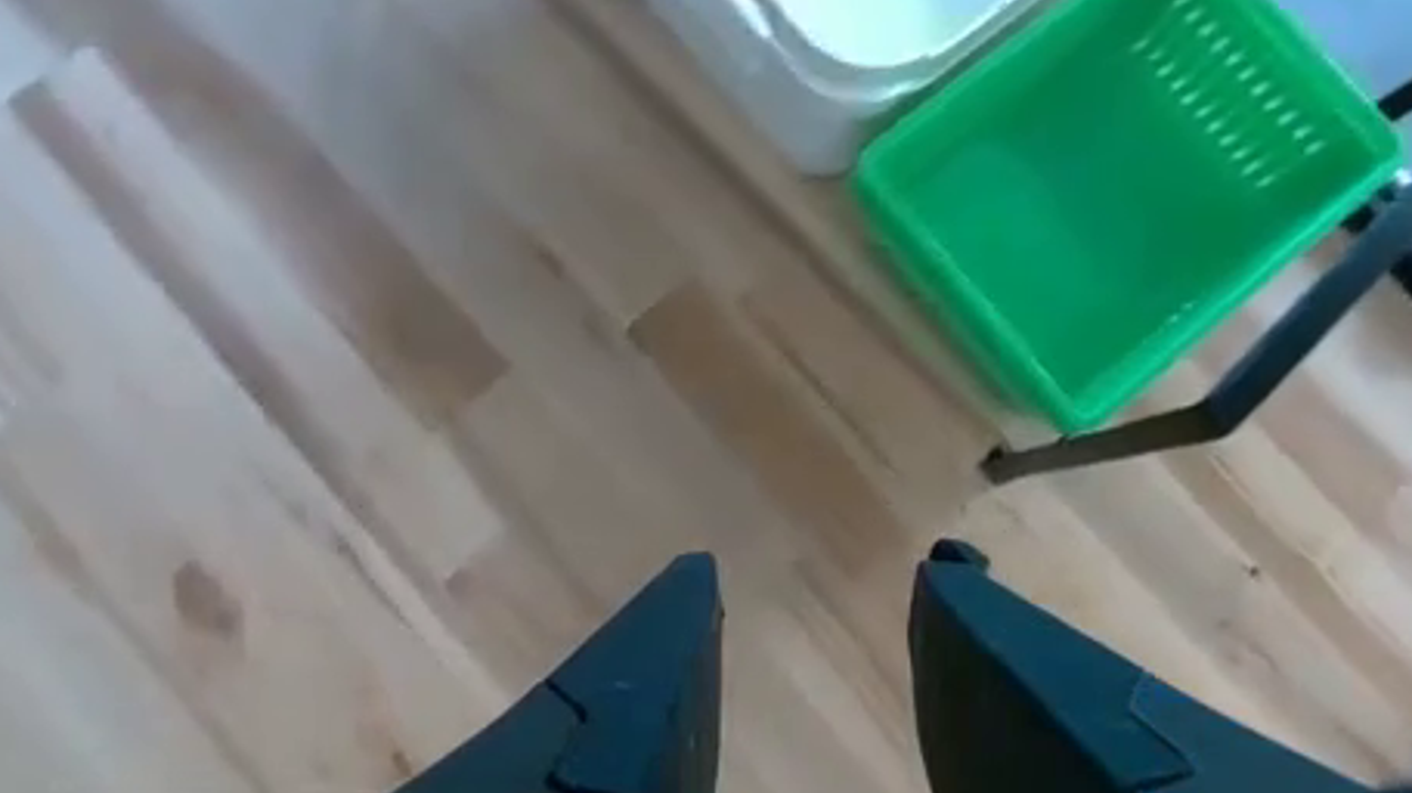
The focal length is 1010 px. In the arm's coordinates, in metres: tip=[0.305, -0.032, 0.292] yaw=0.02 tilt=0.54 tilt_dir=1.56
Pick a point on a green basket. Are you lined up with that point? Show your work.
Green basket: at (1128, 171)
Going straight down, the gripper lands at: (744, 603)
Offset right in the picture: about 0.148 m
Offset up in the picture: about 0.165 m
Picture right, in the arm's axes = (cos(yaw), sin(yaw)) = (cos(0.02), sin(0.02)) = (1.000, 0.020)
Picture up, in the arm's axes = (-sin(yaw), cos(yaw)) = (-0.020, 1.000)
Move = offset right * picture right + offset up * picture up = 0.148 * (1.000, 0.020) + 0.165 * (-0.020, 1.000) = (0.145, 0.168) m
New position = tip + move = (0.305, -0.032) + (0.145, 0.168) = (0.450, 0.136) m
Distance to move = sqrt(0.145^2 + 0.168^2) = 0.222 m
Lined up (within 0.02 m)? 0.222 >= 0.02, so no
